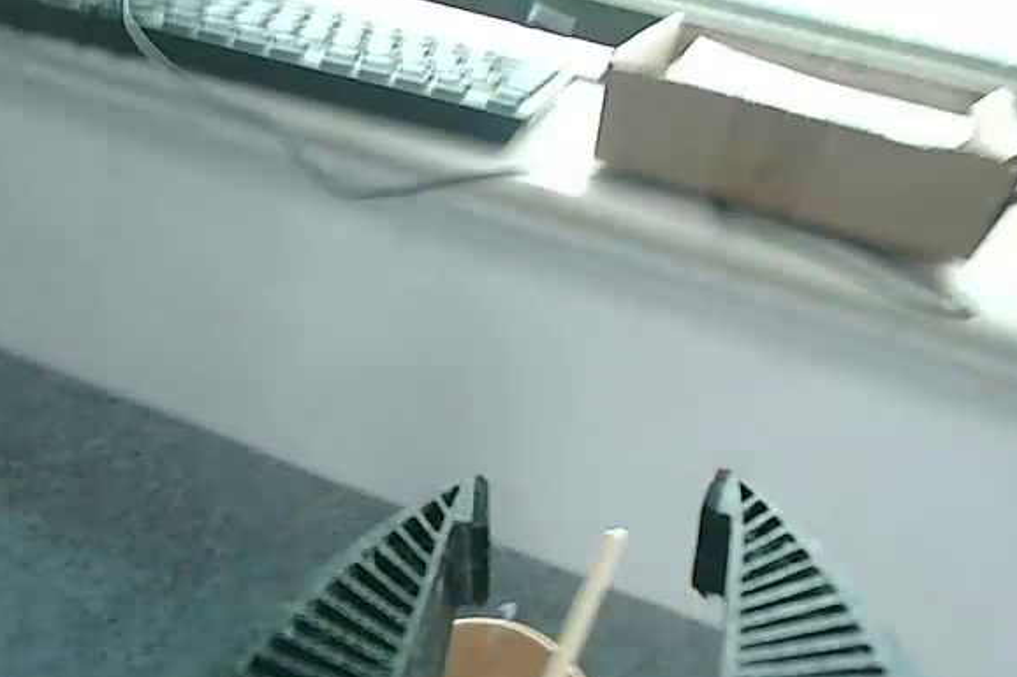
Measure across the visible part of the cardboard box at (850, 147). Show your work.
Real span: about 18.0 cm
Endpoints: (606, 90), (1013, 186)
Span in the image = sqrt((1013 - 606)^2 + (186 - 90)^2) = 418 px
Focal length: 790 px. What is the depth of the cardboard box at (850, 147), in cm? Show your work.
Distance from the camera = focal length * real span / span in the image = 790 * 18.0 / 418 = 34.0 cm
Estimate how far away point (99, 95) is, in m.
0.463
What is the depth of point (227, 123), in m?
0.440
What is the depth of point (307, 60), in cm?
42.8
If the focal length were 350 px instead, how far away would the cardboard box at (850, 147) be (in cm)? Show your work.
Distance from the camera = focal length * real span / span in the image = 350 * 18.0 / 418 = 15.1 cm
